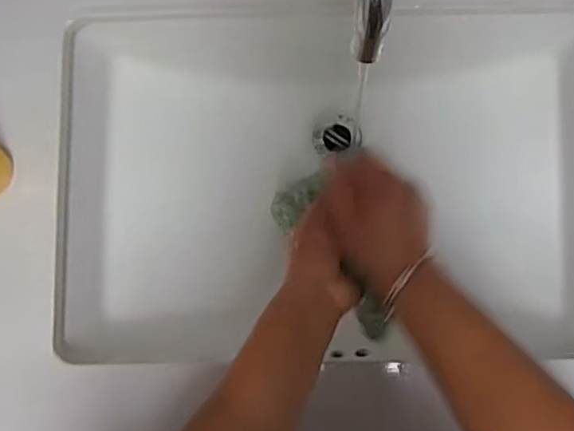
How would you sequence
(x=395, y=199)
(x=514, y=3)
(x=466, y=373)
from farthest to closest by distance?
(x=514, y=3) → (x=395, y=199) → (x=466, y=373)

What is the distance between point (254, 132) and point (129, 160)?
152 millimetres

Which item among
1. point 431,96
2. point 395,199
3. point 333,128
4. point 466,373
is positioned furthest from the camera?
point 333,128

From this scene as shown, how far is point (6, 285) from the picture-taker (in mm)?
569

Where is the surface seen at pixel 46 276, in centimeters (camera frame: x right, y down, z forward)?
(-22.2, 5.7, 55.9)

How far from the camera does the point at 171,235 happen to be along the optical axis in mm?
691

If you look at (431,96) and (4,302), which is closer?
(4,302)

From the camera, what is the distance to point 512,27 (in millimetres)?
563

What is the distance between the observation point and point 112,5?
1.973 feet

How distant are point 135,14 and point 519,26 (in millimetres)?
406

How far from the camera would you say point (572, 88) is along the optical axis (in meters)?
0.563

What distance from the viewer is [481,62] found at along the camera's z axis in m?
0.592

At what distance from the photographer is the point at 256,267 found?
734 mm

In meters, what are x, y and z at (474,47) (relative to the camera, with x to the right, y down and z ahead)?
(0.205, -0.182, 0.590)

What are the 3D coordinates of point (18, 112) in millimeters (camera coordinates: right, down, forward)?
(-253, -99, 570)

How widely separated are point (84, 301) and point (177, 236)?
13.2 centimetres

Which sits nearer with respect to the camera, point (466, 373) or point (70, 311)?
point (466, 373)

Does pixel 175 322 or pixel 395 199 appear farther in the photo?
pixel 175 322

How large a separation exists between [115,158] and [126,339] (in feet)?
0.657

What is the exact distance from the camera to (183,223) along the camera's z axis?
702 millimetres

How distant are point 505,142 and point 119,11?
1.436ft

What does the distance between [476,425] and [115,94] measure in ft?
1.627

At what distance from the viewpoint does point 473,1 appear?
57.1 cm
